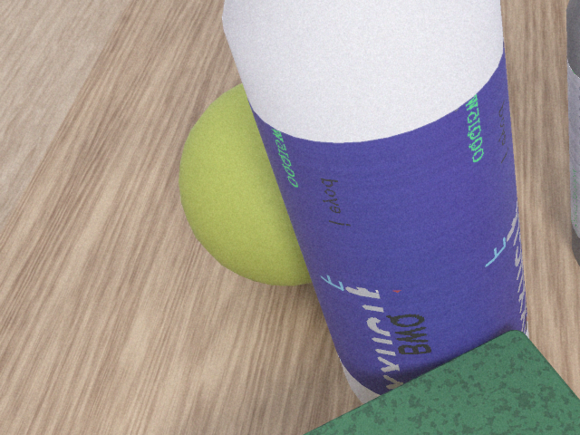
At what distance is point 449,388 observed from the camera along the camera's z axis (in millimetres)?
230

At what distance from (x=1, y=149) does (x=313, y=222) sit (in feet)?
6.173

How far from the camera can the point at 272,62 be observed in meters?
0.178

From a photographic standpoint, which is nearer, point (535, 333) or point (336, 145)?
point (336, 145)

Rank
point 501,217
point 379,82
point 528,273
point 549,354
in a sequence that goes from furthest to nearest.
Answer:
point 528,273, point 549,354, point 501,217, point 379,82

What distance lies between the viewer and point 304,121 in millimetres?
186

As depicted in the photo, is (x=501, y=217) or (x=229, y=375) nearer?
(x=501, y=217)

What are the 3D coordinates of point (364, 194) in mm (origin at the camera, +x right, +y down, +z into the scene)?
(17, -5, 196)

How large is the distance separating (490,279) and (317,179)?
0.201 feet

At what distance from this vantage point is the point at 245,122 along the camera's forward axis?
11.14 inches

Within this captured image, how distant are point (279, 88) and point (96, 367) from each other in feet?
0.580

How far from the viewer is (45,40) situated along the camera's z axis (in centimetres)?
228.9

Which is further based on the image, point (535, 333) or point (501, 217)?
point (535, 333)

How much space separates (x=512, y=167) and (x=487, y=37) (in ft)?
0.154

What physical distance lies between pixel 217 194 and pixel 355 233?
8.5 cm

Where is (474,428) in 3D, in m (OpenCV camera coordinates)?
(0.048, 0.055, 0.219)

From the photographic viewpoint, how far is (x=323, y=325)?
1.007ft

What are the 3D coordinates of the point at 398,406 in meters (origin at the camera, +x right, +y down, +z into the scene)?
(0.030, 0.052, 0.230)

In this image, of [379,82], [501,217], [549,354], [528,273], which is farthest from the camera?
[528,273]

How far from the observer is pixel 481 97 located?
189mm

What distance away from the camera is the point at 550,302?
0.290 m

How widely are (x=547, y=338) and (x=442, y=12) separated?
5.80 inches

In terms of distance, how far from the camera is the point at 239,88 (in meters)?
0.300
